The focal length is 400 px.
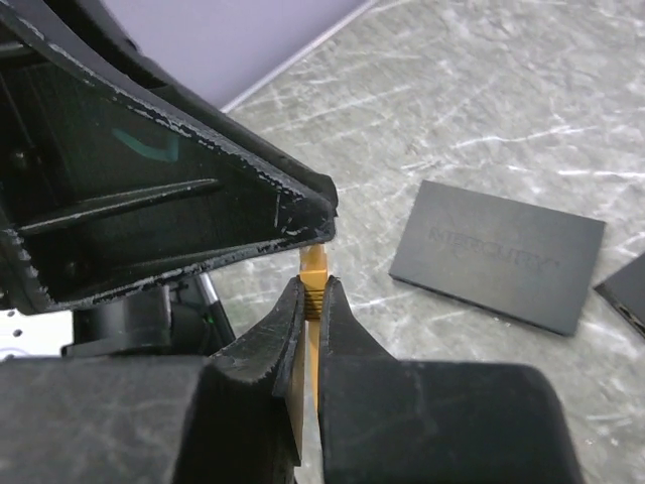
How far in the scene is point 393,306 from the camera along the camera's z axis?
1.266ft

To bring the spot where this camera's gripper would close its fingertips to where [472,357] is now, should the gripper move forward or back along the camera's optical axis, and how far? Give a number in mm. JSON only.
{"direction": "forward", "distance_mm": 202}

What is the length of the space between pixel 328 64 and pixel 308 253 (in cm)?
42.6

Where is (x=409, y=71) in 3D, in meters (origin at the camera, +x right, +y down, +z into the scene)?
(0.092, -0.194, 0.455)

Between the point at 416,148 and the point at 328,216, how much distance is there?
0.332 meters

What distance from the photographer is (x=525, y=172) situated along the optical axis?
1.249 ft

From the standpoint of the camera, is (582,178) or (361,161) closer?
(582,178)

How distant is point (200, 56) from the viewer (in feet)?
1.645

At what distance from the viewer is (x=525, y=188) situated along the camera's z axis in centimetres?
37.7

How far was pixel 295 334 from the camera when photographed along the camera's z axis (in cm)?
9.4

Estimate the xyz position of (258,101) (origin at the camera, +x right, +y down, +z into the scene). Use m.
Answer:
(-0.093, -0.181, 0.516)

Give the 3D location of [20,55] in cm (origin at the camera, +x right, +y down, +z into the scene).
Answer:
(-7.0, -4.2, 8.9)

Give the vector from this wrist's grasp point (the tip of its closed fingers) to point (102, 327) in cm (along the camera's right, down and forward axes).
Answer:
(-17.6, 5.1, 16.3)

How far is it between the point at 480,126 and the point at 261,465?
1.360 ft

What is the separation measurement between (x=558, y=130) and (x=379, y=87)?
0.646 ft

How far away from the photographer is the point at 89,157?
0.343 feet

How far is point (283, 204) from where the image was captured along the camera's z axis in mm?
116

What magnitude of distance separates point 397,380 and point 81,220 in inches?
3.99

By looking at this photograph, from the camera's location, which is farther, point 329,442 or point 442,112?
point 442,112

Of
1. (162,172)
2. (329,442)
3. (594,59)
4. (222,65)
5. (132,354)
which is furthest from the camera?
(222,65)

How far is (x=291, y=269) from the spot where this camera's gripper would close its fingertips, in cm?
28.6

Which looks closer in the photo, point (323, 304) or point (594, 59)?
point (323, 304)

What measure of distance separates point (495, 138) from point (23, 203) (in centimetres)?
39.9

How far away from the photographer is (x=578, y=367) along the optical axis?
0.323 m

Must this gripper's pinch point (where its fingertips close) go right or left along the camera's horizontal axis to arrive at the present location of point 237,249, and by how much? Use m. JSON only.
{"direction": "left", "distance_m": 0.022}

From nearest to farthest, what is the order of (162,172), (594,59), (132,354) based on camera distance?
(162,172), (132,354), (594,59)

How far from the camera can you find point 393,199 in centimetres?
41.7
